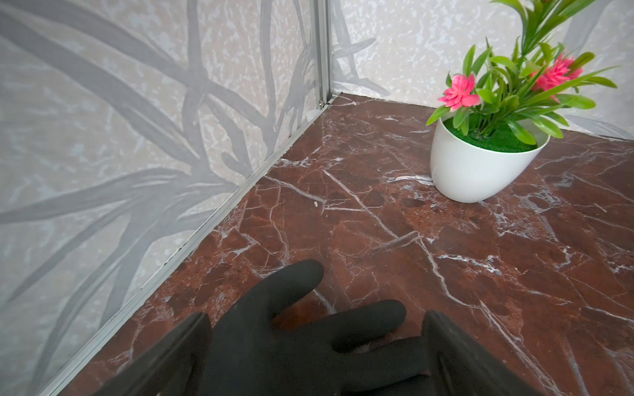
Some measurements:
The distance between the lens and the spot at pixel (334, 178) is 318 millimetres.
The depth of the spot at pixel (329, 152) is 357 millimetres.
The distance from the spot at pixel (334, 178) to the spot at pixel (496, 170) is 181 millimetres.
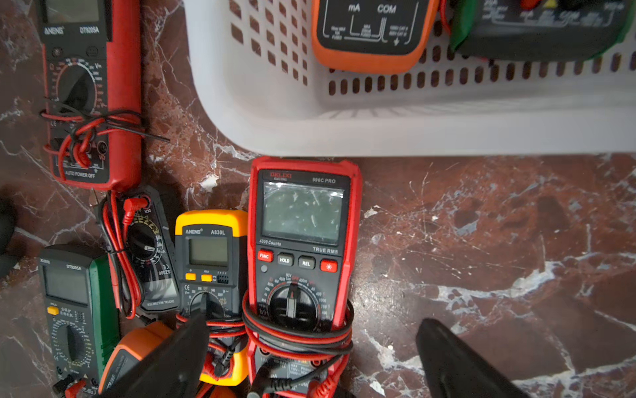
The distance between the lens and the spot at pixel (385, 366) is 211 millimetres.
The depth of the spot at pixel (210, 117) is 100 millimetres.
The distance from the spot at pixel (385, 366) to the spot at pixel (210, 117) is 242 millimetres.
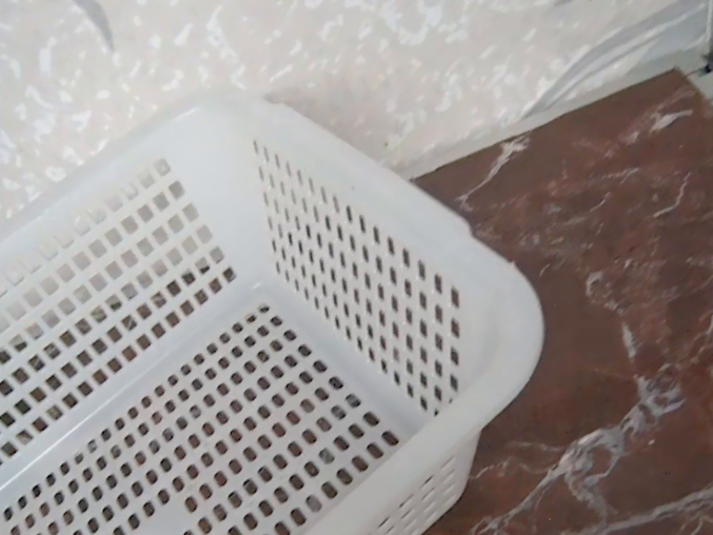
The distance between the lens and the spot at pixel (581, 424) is 322 millimetres.
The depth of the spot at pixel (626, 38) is 503 millimetres.
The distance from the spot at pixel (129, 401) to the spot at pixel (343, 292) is 148 millimetres.
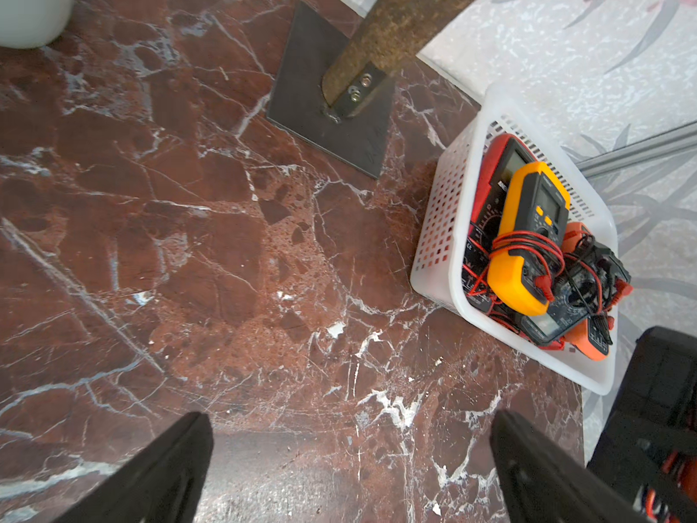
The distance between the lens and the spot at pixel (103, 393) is 209 millimetres.
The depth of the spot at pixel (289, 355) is 281 millimetres.
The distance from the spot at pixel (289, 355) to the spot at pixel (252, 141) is 196 millimetres.
